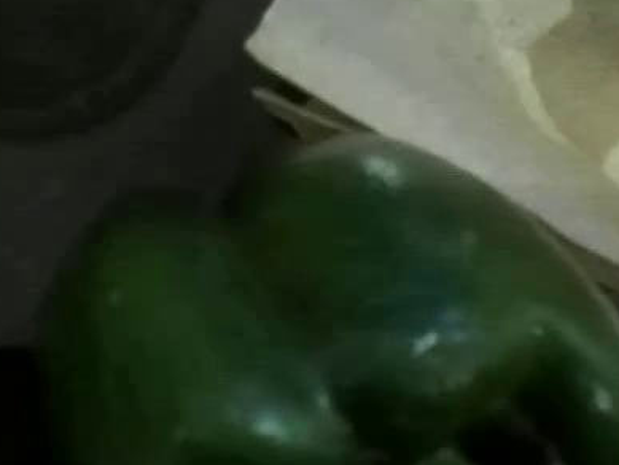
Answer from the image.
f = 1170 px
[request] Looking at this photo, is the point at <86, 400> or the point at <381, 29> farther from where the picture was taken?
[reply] the point at <381, 29>
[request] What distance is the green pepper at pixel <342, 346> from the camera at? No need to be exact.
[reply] 13 cm
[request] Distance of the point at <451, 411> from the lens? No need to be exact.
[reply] 13 cm
